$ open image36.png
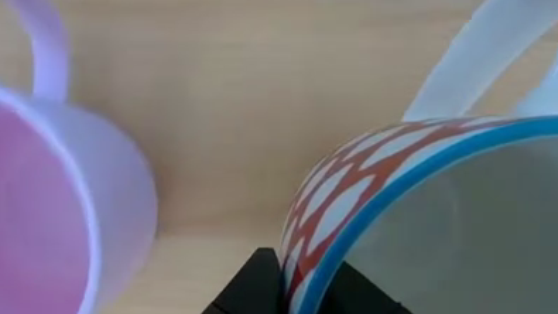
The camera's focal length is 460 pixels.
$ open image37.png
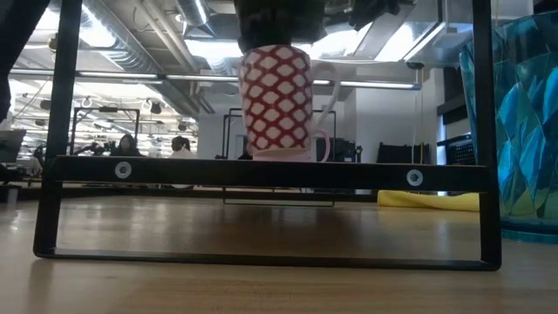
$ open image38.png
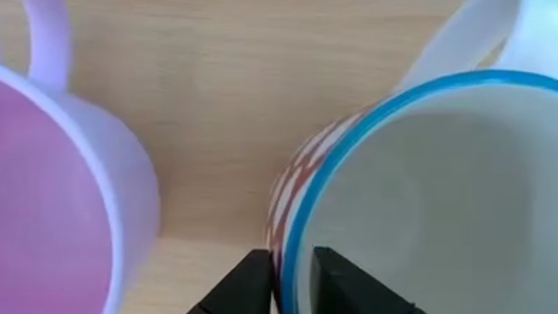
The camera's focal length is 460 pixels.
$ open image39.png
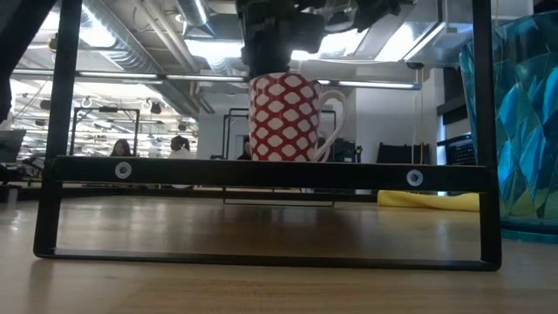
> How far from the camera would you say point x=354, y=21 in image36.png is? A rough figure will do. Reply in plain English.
I'd say 20 centimeters.
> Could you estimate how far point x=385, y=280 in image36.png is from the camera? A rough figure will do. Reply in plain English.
It's 14 centimeters away.
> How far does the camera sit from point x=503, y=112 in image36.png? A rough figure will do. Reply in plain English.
Its depth is about 21 centimeters.
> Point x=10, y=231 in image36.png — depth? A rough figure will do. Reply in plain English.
About 19 centimeters.
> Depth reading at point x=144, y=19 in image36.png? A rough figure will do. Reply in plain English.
Roughly 20 centimeters from the viewpoint.
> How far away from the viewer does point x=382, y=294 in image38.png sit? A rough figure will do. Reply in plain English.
8 centimeters, roughly.
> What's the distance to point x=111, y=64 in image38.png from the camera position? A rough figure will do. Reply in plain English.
It's roughly 18 centimeters from the lens.
